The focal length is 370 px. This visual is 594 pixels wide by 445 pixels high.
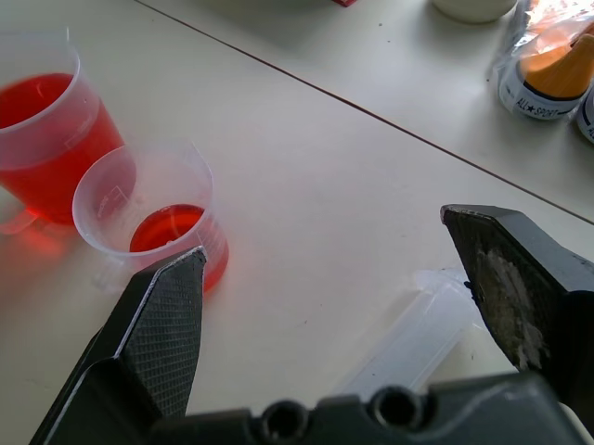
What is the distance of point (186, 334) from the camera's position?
0.272ft

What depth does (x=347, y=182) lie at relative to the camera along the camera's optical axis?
30.2 cm

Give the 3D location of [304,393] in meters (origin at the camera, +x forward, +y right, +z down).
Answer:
(0.223, 0.008, 0.104)

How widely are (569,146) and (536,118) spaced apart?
39 mm

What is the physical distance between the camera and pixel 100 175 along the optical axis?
0.682 ft

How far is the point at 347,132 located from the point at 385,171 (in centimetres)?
5.1

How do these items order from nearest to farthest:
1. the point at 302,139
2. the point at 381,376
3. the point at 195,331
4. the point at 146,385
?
the point at 146,385, the point at 195,331, the point at 381,376, the point at 302,139

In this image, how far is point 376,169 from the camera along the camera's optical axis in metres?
0.309

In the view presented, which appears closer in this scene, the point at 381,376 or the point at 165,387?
the point at 165,387

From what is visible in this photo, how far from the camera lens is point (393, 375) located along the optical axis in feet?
0.753

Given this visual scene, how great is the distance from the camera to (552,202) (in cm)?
29.4

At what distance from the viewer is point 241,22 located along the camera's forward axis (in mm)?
388

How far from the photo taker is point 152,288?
7.4 cm

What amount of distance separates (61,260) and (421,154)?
29.4cm

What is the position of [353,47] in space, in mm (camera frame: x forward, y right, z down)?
(379, 64, -183)

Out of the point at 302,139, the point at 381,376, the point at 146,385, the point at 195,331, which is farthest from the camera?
the point at 302,139

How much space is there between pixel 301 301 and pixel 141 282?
184 mm

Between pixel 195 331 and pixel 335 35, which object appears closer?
pixel 195 331

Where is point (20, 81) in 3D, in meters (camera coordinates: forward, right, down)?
(0.235, -0.176, -0.093)

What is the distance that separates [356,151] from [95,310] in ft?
0.769

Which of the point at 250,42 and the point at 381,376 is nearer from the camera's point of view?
the point at 381,376

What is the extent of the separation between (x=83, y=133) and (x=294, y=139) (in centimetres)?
16.3

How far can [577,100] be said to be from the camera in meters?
0.301
